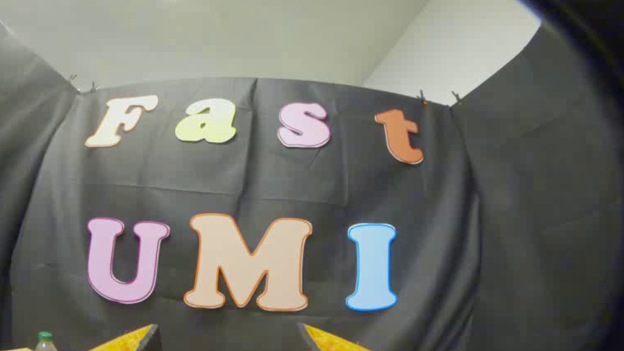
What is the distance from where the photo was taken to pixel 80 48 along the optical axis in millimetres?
1445

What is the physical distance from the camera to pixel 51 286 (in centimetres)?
48.0

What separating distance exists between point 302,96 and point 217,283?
824 mm

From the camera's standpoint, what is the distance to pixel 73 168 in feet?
2.31

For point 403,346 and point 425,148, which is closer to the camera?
point 403,346

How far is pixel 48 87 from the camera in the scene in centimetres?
75.1

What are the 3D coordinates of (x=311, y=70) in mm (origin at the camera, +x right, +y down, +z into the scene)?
(56, -1130, 2385)

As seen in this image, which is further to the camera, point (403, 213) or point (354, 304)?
point (403, 213)

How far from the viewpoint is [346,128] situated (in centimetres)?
96.5

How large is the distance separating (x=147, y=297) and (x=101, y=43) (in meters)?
2.33

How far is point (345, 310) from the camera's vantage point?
664 millimetres

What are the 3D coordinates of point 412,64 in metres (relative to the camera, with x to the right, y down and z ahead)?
(0.785, -0.940, 1.735)

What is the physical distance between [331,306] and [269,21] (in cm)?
215.7

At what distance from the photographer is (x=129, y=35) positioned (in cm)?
156.2

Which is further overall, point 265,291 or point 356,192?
point 356,192

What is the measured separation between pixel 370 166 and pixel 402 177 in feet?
0.41

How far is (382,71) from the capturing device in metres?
2.23

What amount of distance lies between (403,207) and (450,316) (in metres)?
0.45

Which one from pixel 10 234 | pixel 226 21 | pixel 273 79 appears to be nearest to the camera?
pixel 10 234

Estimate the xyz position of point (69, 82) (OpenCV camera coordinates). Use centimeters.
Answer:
(-113.5, -64.2, 88.3)

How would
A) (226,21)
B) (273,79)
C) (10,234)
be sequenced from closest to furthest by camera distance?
(10,234) < (273,79) < (226,21)

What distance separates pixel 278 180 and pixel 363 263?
1.229 feet

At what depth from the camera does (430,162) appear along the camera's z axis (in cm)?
96.5
